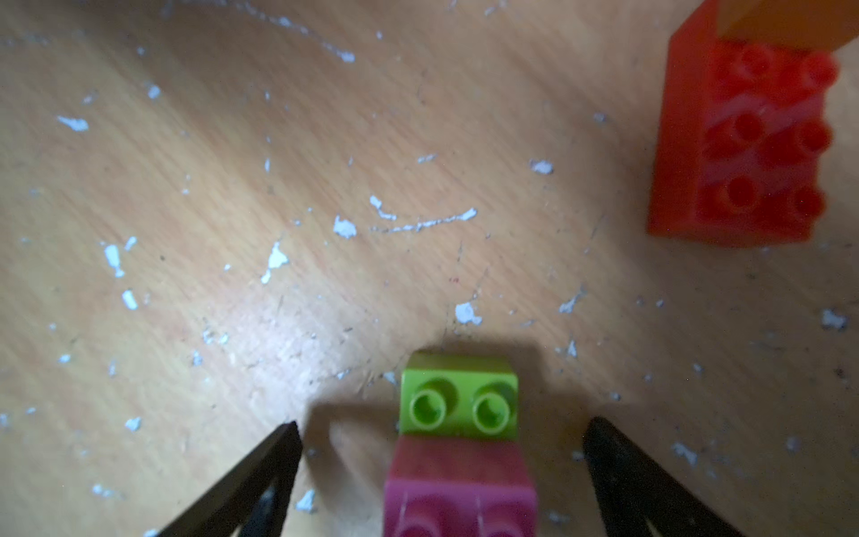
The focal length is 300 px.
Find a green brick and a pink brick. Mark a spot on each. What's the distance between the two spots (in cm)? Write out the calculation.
Green brick: pixel (461, 392), depth ≈ 8.5 cm
Pink brick: pixel (457, 485), depth ≈ 7.2 cm
Offset across the image ≈ 1.6 cm
Depth offset = 8.5 - 7.2 = 1.3 cm
Straight-line distance = √(offset across the image² + depth offset²) = √(1.6² + 1.3²) = 2.1 cm
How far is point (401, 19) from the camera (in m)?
0.106
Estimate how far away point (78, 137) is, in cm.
10.8
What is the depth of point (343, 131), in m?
0.105
